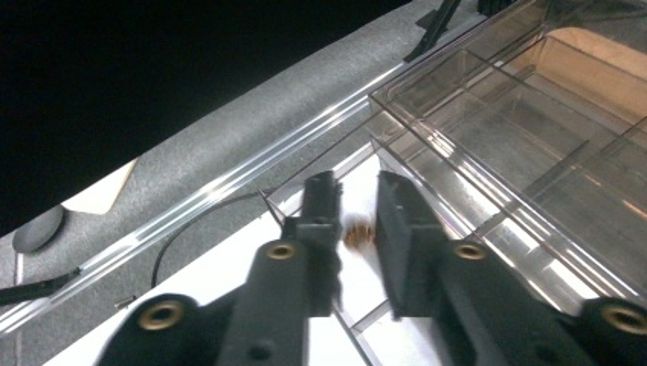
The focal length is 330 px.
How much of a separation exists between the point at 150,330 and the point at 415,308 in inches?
2.22

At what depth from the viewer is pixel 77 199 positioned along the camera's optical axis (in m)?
1.249

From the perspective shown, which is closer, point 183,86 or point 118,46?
point 118,46

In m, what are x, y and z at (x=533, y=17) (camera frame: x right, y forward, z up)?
(0.121, 0.189, 0.095)

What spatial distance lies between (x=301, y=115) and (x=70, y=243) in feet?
3.113

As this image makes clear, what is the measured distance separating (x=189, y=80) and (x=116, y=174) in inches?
22.20

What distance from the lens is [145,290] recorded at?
1018mm

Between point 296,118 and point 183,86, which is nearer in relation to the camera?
point 183,86

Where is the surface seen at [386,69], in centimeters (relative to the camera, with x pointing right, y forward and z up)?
(24.3, 126.2, 43.2)

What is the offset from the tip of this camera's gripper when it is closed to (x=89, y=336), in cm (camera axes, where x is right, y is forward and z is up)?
(-19.5, 15.0, -11.6)

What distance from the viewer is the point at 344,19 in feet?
3.607

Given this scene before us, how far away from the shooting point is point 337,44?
140.4 centimetres

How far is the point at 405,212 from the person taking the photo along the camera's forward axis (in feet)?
0.259

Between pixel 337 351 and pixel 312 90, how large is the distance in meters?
1.186

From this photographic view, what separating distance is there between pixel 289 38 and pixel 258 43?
102 millimetres

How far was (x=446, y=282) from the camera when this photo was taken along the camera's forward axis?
62 mm

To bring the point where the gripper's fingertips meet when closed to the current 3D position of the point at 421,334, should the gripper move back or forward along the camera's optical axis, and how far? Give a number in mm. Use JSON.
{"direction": "forward", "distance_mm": 92}

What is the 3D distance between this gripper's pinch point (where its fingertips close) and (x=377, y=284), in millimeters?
134

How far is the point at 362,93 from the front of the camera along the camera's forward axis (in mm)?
1226

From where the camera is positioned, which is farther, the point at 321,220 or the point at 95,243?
the point at 95,243

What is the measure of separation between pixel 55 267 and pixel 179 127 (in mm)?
665

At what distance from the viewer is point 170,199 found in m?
1.175

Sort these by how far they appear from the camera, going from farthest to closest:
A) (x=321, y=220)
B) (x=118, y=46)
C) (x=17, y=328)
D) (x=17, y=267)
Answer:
1. (x=17, y=267)
2. (x=17, y=328)
3. (x=118, y=46)
4. (x=321, y=220)

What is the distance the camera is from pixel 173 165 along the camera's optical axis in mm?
1259

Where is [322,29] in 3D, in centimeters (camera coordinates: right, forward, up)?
(-0.1, 108.2, 50.1)

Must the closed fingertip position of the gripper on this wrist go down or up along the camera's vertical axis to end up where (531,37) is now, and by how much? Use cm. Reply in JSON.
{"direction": "up", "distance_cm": 9.4}

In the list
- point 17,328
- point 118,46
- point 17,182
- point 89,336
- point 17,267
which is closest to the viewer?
point 89,336
